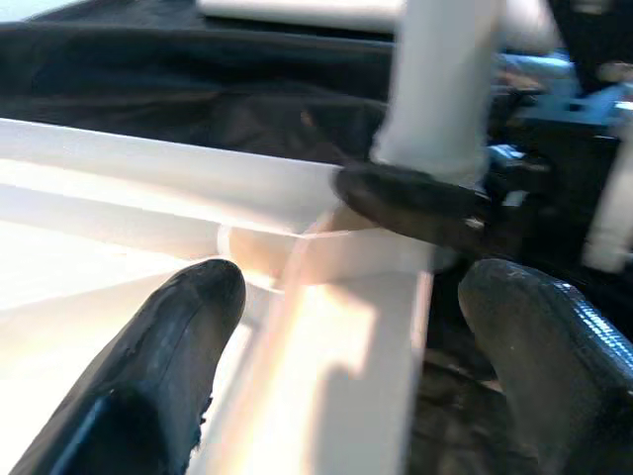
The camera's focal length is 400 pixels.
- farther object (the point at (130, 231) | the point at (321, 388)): the point at (130, 231)
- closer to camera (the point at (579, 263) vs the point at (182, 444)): the point at (182, 444)
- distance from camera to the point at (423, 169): 6 in
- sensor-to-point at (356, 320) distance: 6 in
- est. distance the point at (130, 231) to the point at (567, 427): 7 in
